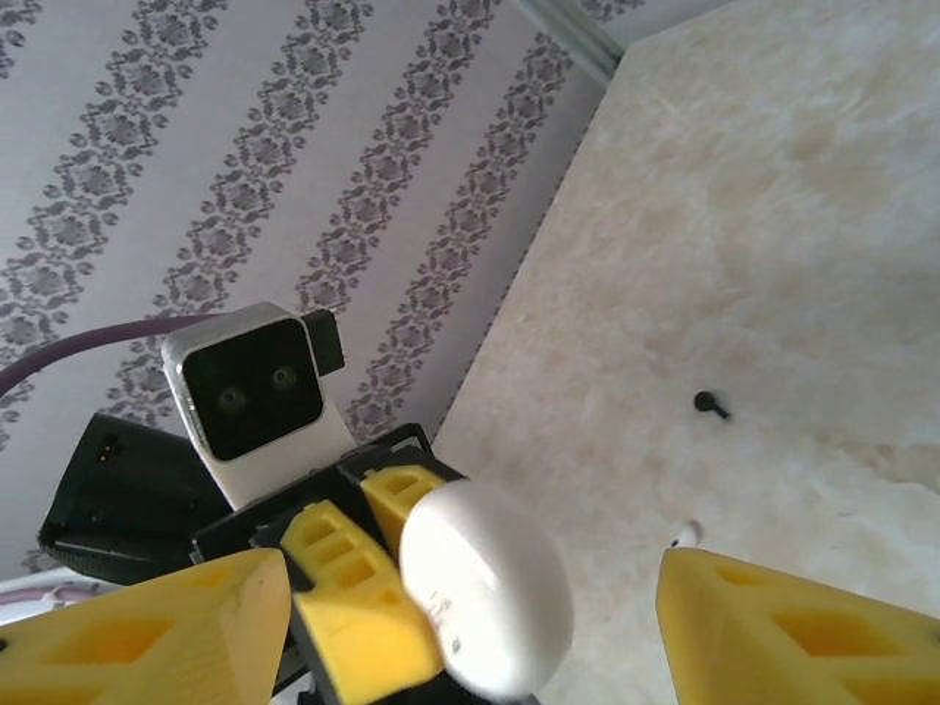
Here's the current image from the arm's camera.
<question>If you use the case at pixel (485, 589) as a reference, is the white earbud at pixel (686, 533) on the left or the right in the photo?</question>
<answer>Right</answer>
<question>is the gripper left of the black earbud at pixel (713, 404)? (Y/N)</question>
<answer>Y</answer>
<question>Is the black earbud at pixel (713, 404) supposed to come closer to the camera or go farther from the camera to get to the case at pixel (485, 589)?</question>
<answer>Closer</answer>
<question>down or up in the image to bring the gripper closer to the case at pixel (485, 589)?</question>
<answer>Down</answer>
